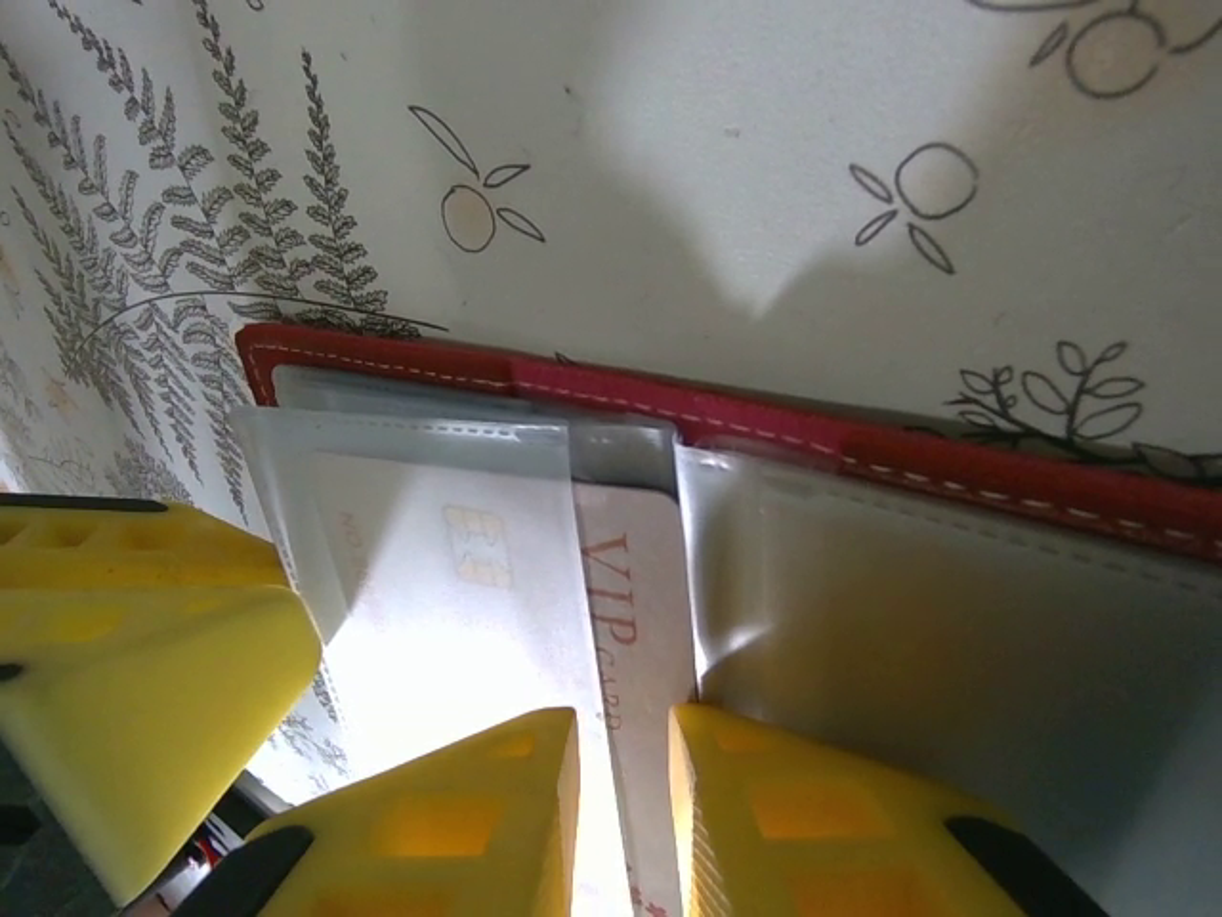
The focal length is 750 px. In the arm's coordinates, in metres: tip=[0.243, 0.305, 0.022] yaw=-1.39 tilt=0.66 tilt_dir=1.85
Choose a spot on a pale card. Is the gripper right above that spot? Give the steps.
Pale card: at (632, 614)
Spot straight below the gripper: (645, 721)
Gap right in the picture: about -0.001 m
Gap up in the picture: about 0.017 m
Picture right, in the arm's axes = (cos(yaw), sin(yaw)) = (cos(-1.39), sin(-1.39)) = (0.180, -0.984)
Picture up, in the arm's axes = (-sin(yaw), cos(yaw)) = (0.984, 0.180)
Move = gap right * picture right + gap up * picture up = -0.001 * (0.180, -0.984) + 0.017 * (0.984, 0.180) = (0.017, 0.004) m
New position = tip + move = (0.243, 0.305) + (0.017, 0.004) = (0.260, 0.309) m
Distance to move = sqrt(0.017^2 + 0.004^2) = 0.017 m
Lined up (within 0.02 m)? 0.017 < 0.02, so yes
